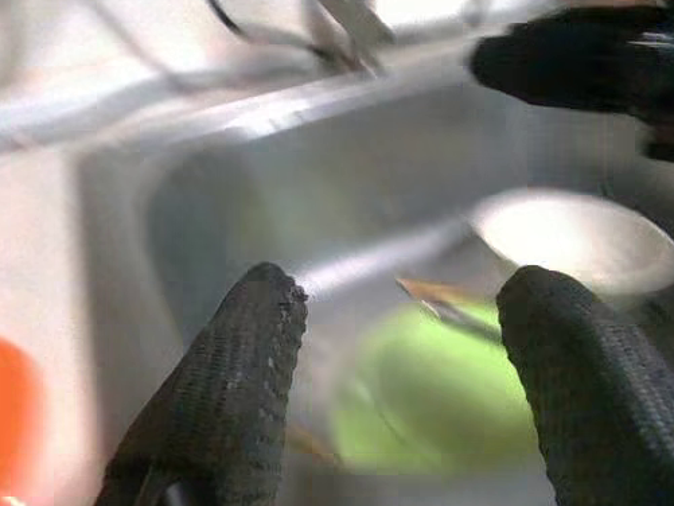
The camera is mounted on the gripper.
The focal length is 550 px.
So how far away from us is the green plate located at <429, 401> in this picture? Its depth is about 15.6 in.
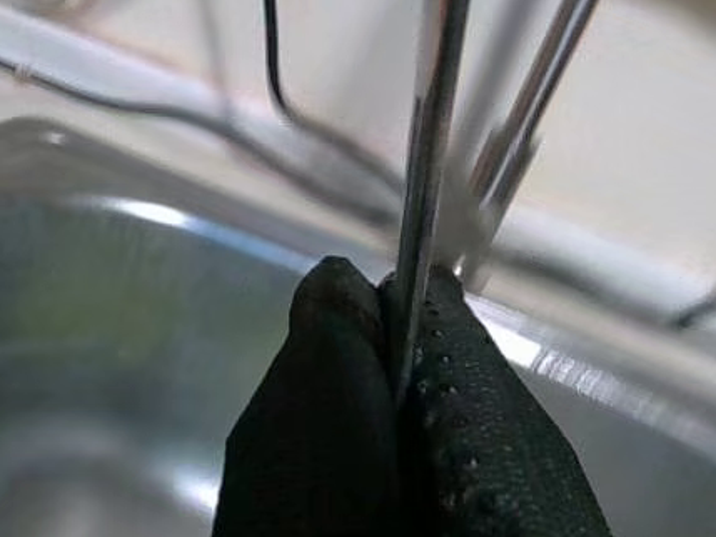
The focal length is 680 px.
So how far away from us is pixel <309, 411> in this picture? Its depth is about 2.5 in.
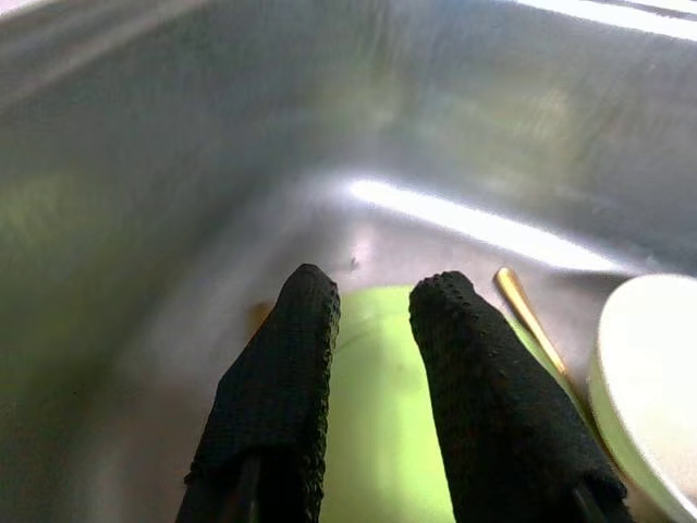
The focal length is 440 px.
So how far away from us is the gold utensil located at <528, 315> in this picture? Its depth is about 12.2 in.
